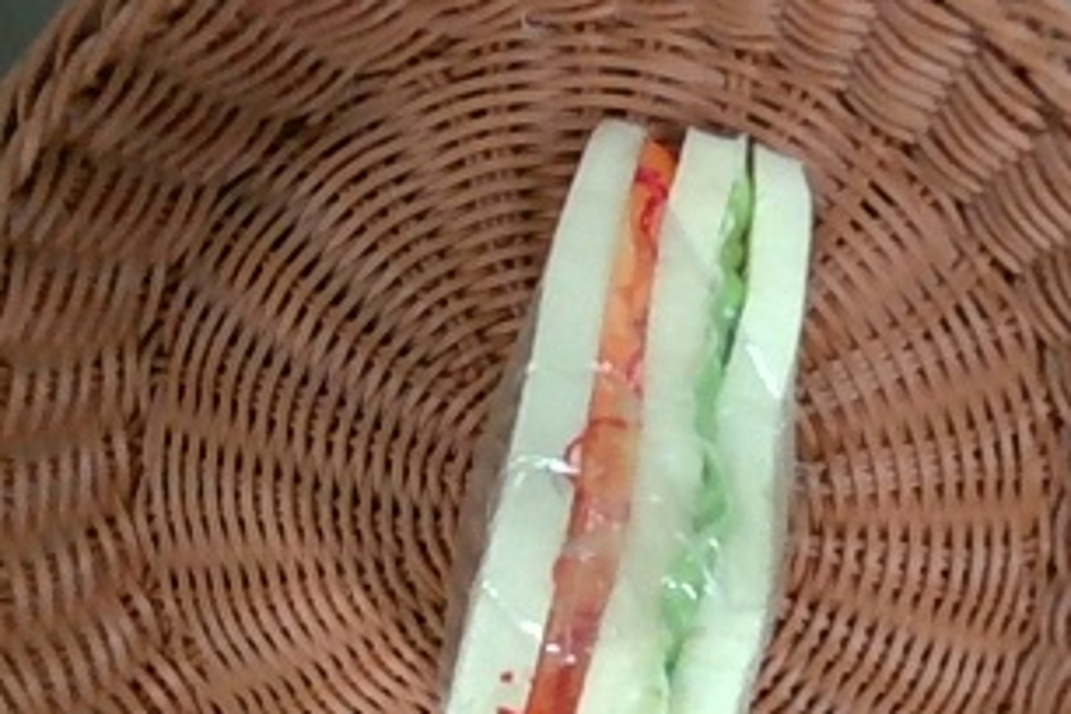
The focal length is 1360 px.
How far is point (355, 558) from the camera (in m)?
0.325
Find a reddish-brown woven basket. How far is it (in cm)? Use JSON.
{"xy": [225, 271], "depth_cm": 31.5}
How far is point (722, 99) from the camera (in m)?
0.298
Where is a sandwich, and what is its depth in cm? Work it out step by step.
Position in the image: (628, 558)
Edges: (497, 472), (783, 539)
Size in the image = √((783 - 497)² + (539 - 472)²) = 294 px
Real size ≈ 5.2 cm
Depth = focal length · real size / size in the image = 1360 · 5.2 / 294 = 24.1 cm
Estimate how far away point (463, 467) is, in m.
0.313
